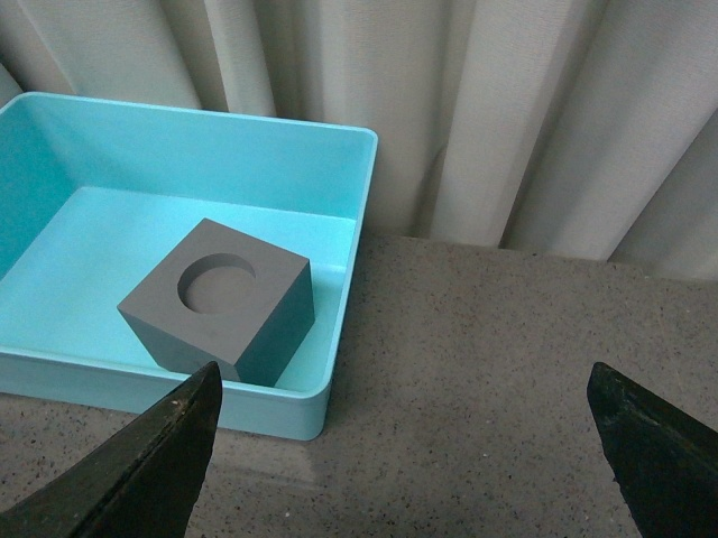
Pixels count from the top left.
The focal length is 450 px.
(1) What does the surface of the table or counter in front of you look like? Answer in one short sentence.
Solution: It is grey-brown with fine dark and light speckles.
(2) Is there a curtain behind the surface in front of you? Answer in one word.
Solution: Yes
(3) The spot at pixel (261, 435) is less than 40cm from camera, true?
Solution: yes
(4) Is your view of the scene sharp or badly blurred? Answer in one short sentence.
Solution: The view is fairly sharp, with edges clearly visible.
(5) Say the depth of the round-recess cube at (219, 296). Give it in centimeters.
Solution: 29.6
